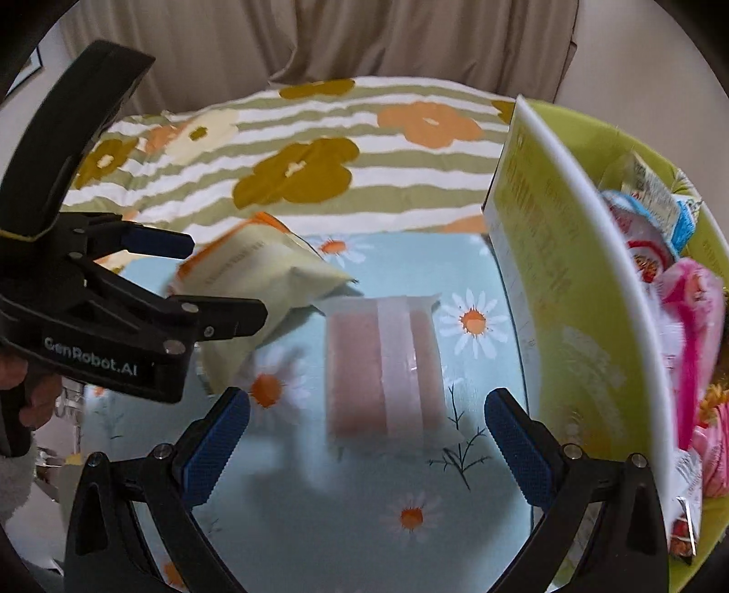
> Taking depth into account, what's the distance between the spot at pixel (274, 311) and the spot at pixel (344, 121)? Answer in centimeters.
Roughly 71.9 centimeters.
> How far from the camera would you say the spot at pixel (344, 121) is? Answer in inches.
Roughly 25.7 inches.
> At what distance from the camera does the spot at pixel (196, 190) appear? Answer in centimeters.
Roughly 54.2 centimeters.
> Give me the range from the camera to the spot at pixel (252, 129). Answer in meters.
Roughly 0.662 meters.
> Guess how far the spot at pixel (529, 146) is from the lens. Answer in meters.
Roughly 0.131 meters.
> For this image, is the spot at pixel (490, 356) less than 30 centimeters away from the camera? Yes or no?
Yes.
